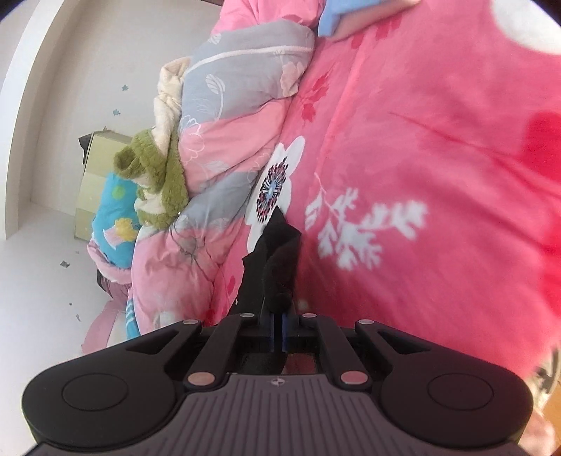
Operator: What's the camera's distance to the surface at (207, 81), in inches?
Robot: 18.5 in.
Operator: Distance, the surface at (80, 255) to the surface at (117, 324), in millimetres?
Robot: 984 mm.
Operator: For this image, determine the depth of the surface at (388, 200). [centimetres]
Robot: 18.7 cm.
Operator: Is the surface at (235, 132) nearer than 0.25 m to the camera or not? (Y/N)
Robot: N.
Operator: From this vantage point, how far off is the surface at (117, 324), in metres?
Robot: 1.451 m.
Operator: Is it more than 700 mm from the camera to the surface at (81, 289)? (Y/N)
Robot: Y.
